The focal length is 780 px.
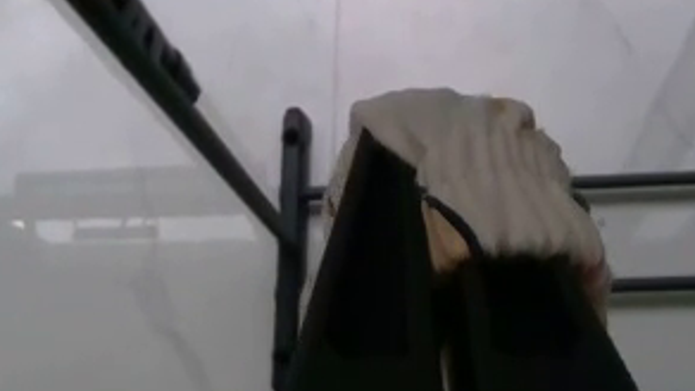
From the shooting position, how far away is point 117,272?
1134mm

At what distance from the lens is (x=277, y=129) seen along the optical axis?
117.2cm

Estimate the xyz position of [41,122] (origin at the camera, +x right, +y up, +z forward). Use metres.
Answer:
(-0.487, 0.115, 1.224)

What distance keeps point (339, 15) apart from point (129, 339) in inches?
22.75

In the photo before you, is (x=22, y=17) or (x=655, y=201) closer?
(x=655, y=201)

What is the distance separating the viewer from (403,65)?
46.33 inches

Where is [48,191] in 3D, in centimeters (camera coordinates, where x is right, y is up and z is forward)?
(-45.8, 0.6, 118.6)

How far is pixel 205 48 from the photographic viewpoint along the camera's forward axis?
1228mm

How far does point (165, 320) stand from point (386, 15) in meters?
0.566

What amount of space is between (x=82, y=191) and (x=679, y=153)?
876mm

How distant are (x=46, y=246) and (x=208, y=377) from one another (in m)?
0.320

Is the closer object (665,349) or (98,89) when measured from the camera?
(665,349)

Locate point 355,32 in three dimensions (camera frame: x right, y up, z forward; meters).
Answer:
(0.011, 0.256, 1.203)

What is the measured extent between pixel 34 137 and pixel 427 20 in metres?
0.644

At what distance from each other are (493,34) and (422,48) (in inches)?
4.38

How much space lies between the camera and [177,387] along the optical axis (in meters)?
1.075

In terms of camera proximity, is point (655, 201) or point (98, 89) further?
point (98, 89)

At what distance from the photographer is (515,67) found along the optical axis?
3.779 ft

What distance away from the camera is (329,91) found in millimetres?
1179

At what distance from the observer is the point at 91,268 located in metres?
1.140

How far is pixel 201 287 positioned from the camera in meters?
1.112
